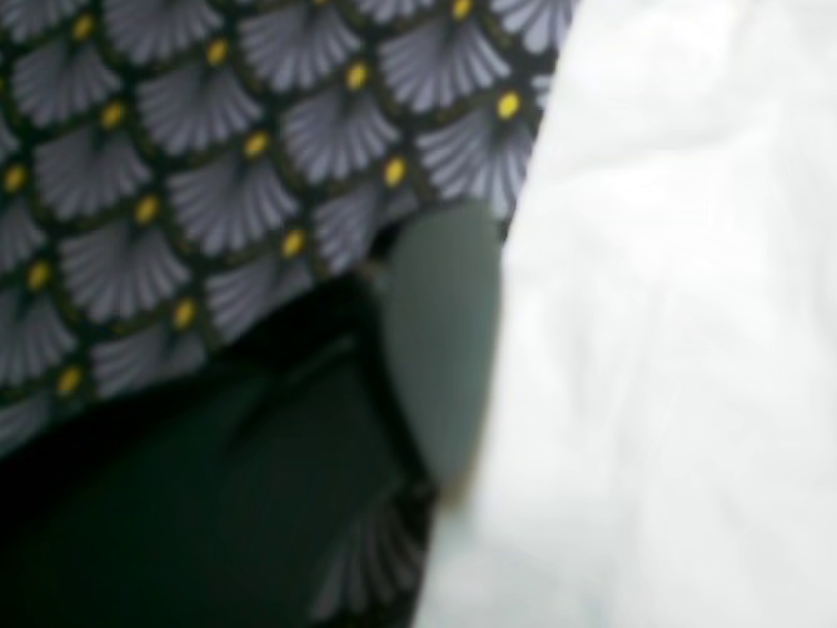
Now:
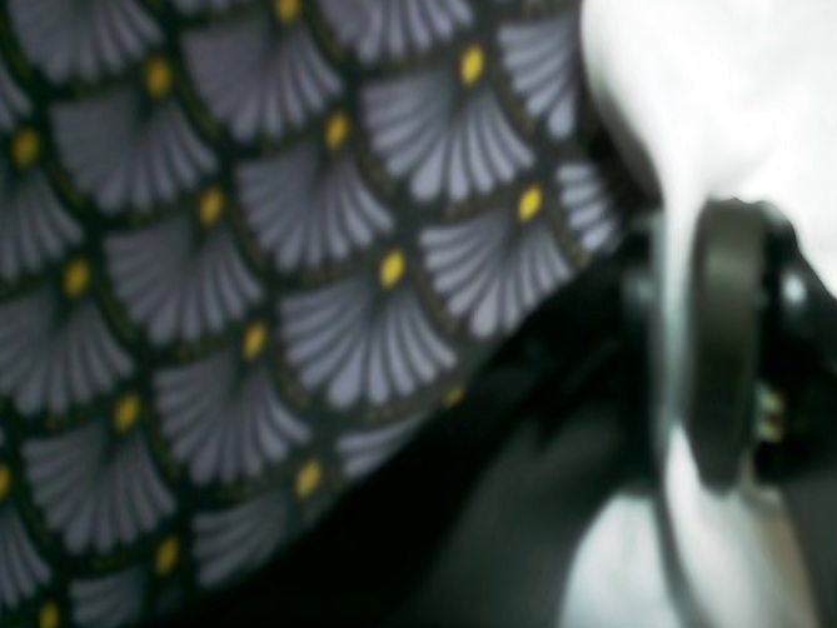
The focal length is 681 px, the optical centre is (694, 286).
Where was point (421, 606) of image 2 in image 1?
on the gripper
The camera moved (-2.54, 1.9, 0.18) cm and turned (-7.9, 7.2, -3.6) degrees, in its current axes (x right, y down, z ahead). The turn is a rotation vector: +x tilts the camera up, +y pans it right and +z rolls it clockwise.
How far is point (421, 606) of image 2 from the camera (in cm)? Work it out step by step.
In image 1: it moves with the camera, so can't triangulate
Depth by eye ~ 5.1 cm
